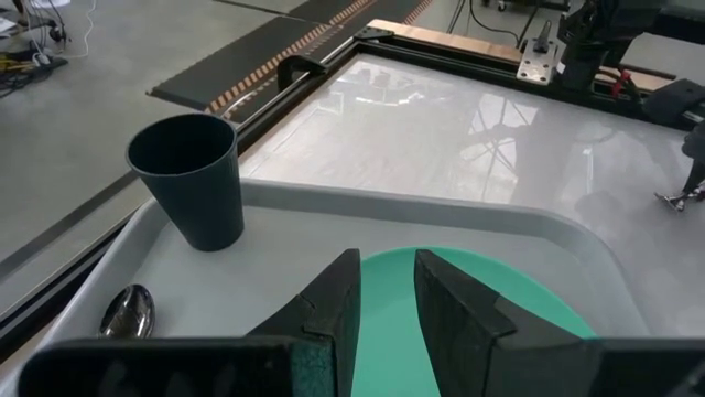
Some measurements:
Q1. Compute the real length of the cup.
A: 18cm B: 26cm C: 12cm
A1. C

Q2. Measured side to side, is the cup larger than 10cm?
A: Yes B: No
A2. B

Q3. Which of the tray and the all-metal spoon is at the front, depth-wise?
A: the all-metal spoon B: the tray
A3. A

